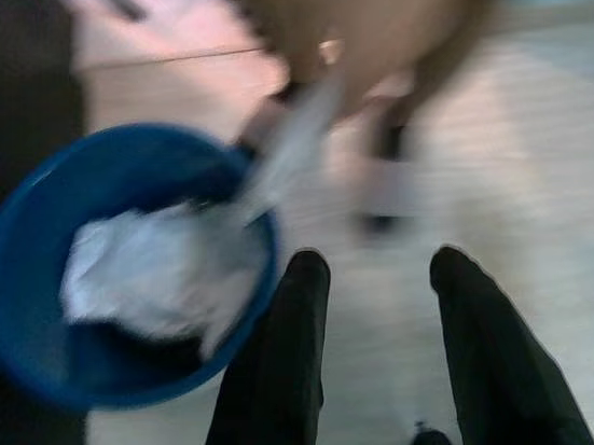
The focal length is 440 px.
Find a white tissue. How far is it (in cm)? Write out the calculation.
Location: (168, 274)
Edges: (145, 338), (181, 205)
Span in pixels = sqrt((181 - 145)^2 + (338 - 205)^2) = 138 px
True span ≈ 16.3 cm
Distance from the camera = focal length * true span / span in pixels = 440 * 16.3 / 138 = 52.0 cm
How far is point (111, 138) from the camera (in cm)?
43.4
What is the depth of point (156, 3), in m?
0.790
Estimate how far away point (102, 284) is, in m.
0.503
